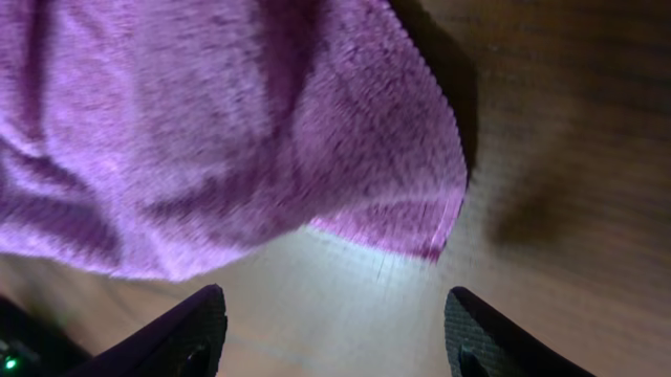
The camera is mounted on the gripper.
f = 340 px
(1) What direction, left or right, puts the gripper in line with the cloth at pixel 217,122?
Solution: left
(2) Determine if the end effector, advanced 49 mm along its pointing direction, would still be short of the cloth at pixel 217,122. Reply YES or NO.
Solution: NO
